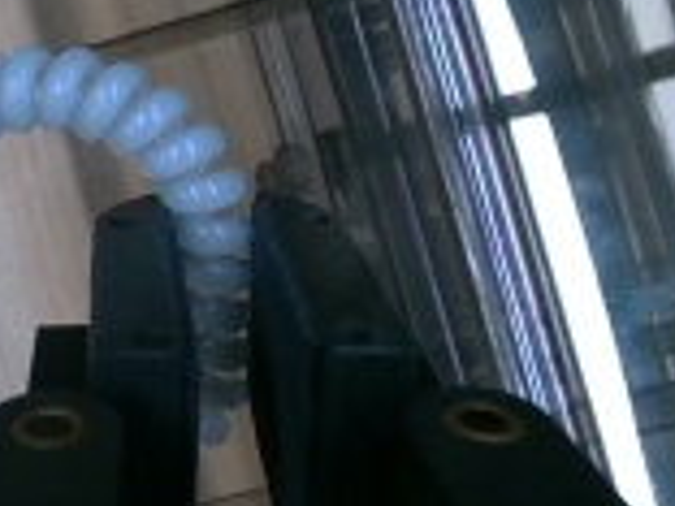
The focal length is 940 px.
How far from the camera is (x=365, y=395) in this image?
7.8cm

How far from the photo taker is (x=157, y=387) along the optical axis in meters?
0.08

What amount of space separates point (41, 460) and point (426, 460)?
1.07 inches

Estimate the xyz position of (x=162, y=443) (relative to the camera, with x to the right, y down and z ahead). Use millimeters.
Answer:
(-14, 16, 77)

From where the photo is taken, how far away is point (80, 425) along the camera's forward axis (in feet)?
0.23

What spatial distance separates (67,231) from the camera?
0.21 metres

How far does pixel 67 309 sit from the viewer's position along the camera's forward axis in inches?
8.38

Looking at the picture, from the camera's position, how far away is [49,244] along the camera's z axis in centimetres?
21.2

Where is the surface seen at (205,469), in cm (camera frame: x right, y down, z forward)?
(-3.1, 5.1, 22.1)

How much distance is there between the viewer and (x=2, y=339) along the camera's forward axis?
8.30 inches

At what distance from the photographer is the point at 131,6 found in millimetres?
214

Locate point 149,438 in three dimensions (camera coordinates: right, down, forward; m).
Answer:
(-0.015, 0.015, 0.077)

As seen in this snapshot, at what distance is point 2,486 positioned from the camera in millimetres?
62
